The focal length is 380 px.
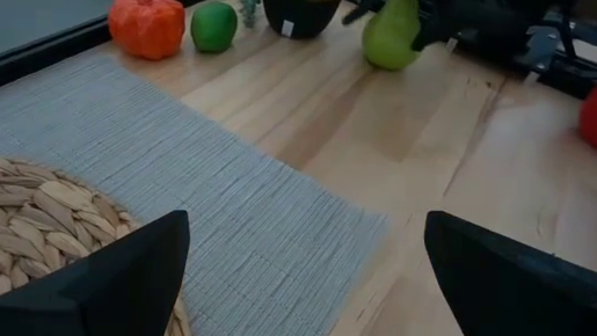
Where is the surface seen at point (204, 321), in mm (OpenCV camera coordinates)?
(-59, 96, 231)

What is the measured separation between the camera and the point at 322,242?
28.5 cm

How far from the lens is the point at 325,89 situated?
416mm

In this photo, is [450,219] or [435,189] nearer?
[450,219]

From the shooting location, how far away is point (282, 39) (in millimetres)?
472

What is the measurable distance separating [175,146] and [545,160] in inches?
14.46

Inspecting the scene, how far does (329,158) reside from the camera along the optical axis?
34.6cm

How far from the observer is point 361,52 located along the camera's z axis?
48.2 centimetres

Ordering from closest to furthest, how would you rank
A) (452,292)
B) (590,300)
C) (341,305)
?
(590,300), (452,292), (341,305)

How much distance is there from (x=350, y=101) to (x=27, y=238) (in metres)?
0.314

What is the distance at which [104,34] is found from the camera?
406mm

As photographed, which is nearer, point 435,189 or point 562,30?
point 435,189

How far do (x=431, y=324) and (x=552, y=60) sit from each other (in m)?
0.413

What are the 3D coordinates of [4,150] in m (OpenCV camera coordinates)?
(-0.239, -0.015, 0.289)

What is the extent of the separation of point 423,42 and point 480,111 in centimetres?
10.4

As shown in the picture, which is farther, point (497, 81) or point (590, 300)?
point (497, 81)

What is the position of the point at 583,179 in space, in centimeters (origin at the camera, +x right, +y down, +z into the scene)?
(28.3, 1.1, 38.5)

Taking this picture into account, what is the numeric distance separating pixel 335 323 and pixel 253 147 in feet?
0.541

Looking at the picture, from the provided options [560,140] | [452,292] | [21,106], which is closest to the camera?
[452,292]

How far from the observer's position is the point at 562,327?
0.213 feet

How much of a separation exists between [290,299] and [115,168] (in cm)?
17.4

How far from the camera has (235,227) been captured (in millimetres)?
280

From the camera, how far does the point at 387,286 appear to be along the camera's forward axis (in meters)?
0.270
